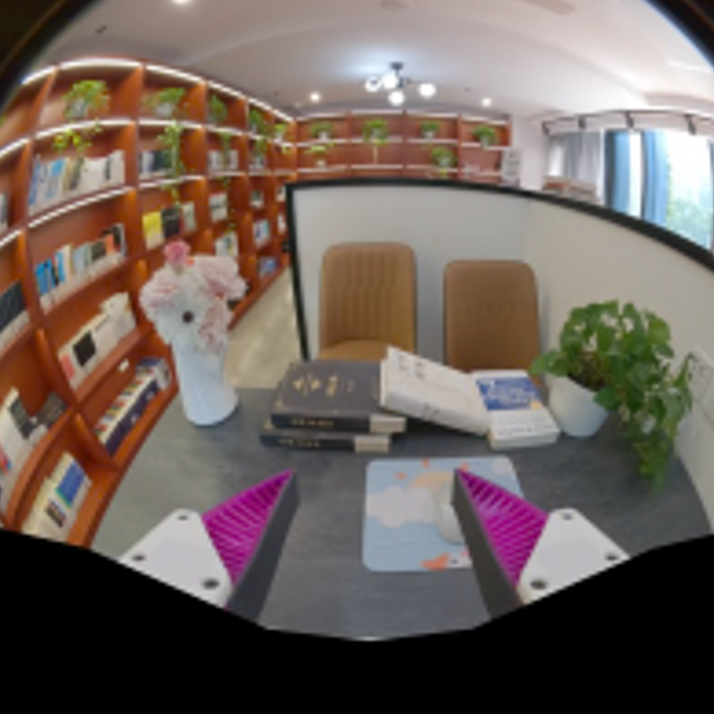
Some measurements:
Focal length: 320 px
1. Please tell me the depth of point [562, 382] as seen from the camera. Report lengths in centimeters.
It's 50.1 centimeters away.
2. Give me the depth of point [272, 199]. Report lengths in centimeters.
Close to 361.4 centimeters.
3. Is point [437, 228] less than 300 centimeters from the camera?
yes
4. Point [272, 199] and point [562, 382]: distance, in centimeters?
roughly 399.4 centimeters
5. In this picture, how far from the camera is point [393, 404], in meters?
Its depth is about 0.530 meters.
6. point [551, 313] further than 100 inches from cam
no
